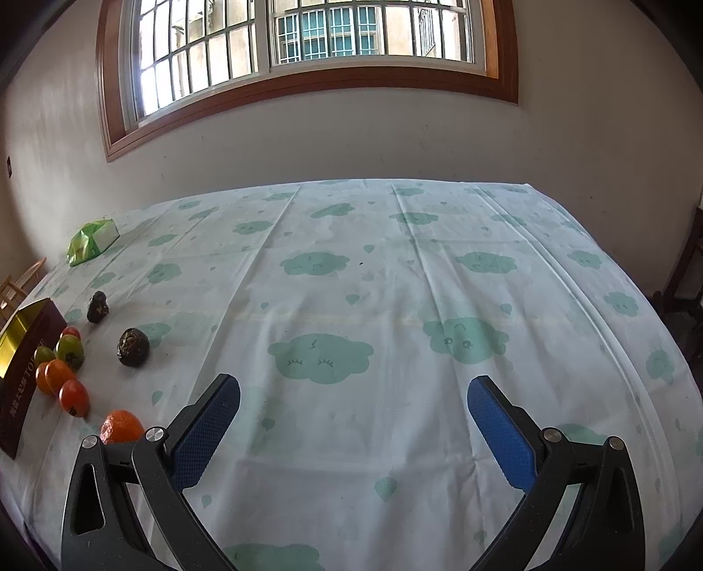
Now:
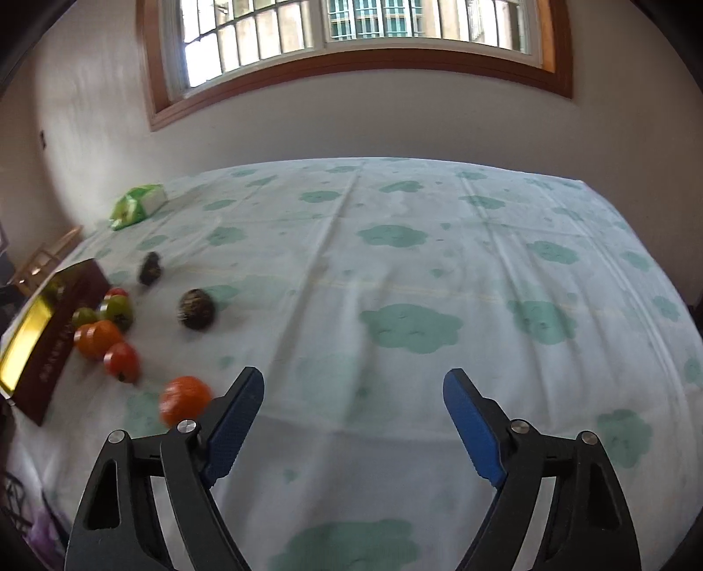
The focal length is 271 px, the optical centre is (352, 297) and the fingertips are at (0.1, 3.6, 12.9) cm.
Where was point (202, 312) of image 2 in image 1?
[136, 350]
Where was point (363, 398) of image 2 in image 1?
[268, 430]
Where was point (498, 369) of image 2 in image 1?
[409, 396]
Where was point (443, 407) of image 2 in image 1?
[347, 437]
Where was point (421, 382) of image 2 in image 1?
[325, 413]
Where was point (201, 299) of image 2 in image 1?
[134, 338]
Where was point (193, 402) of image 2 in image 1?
[125, 433]
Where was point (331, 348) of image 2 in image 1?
[244, 381]
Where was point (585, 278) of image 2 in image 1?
[522, 286]
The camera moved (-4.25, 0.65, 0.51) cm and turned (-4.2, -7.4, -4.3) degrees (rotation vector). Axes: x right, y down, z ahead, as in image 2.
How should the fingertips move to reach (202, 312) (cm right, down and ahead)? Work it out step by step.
Match in image 1: (136, 350)
Lens distortion: too large to triangulate
Estimated depth ≈ 19.7 cm
Right of the camera ≈ -12.2 cm
Down from the camera ≈ 1.2 cm
From the fingertips = (right, down, depth) - fingertips = (-12.2, 1.2, 19.7) - (0.1, 3.6, 12.9) = (-12.3, -2.4, 6.8) cm
Between the fingers? no
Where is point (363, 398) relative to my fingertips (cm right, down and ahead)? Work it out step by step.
Match in image 1: (268, 430)
Lens distortion: too large to triangulate
Estimated depth ≈ 15.1 cm
Right of the camera ≈ 0.6 cm
Down from the camera ≈ 5.9 cm
From the fingertips = (right, down, depth) - fingertips = (0.6, 5.9, 15.1) - (0.1, 3.6, 12.9) = (0.5, 2.3, 2.2) cm
Between the fingers? no
